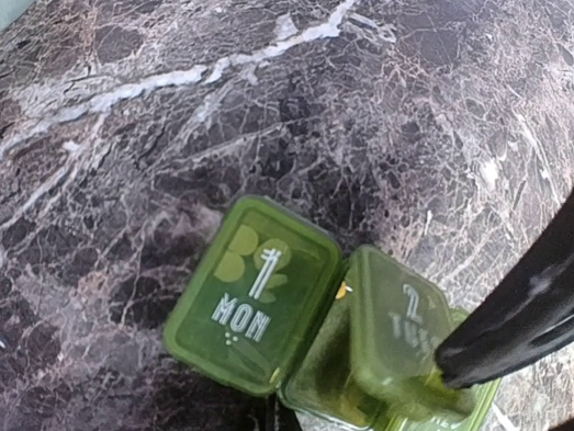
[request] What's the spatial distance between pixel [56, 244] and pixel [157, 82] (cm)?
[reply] It's about 5.8 cm.
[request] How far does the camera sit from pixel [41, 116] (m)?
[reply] 0.096 m.
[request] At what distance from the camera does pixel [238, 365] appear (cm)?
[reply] 7.5 cm.
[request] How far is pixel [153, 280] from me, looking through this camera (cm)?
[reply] Depth: 9.7 cm.
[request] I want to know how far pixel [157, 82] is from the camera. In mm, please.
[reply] Close to 108 mm.
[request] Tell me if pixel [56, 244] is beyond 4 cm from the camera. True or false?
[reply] true
